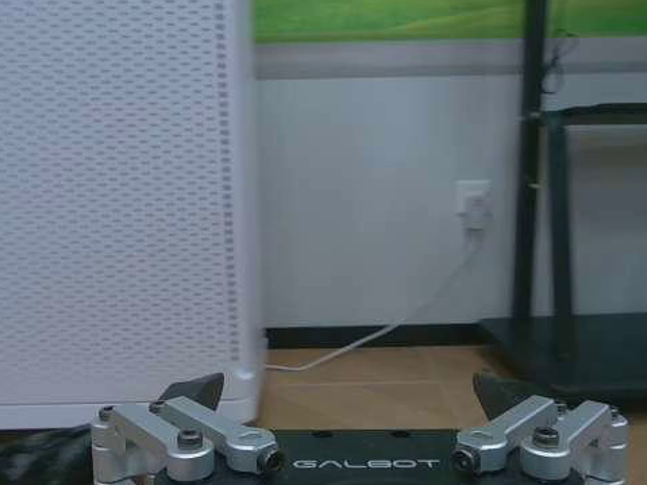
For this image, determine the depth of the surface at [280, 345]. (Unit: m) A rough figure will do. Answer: About 1.40 m
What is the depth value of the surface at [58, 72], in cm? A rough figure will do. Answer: About 79 cm
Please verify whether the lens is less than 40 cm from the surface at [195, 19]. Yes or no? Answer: No
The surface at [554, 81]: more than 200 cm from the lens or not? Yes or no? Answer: No
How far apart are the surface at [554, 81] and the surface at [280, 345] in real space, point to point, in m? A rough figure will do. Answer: About 0.96 m
